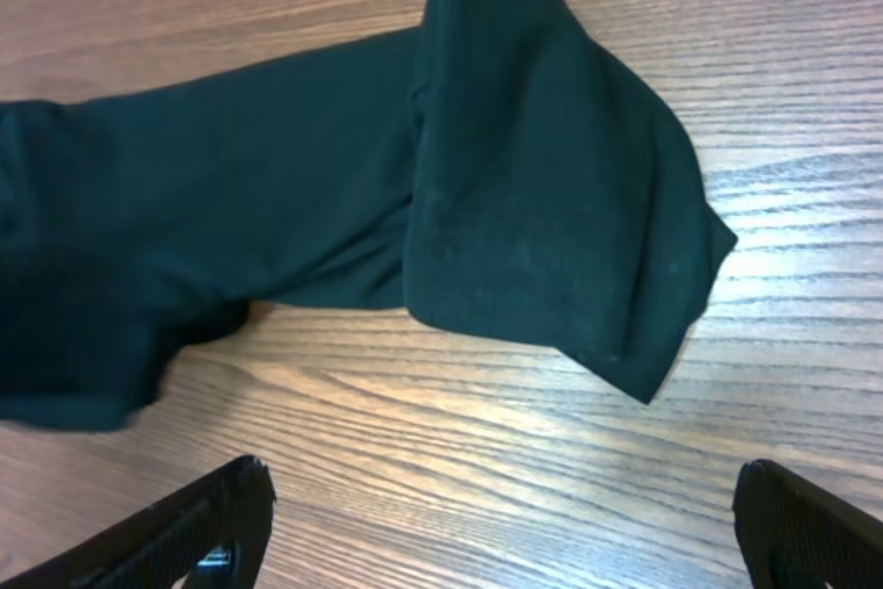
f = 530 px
(1) Measure the sideways offset of the garment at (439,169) from the jaws. (Unit: centimeters) Count right as positive.
Solution: -2.9
(2) What forward advance puts the fingertips level with the garment? (Unit: centimeters)
Solution: 16.3
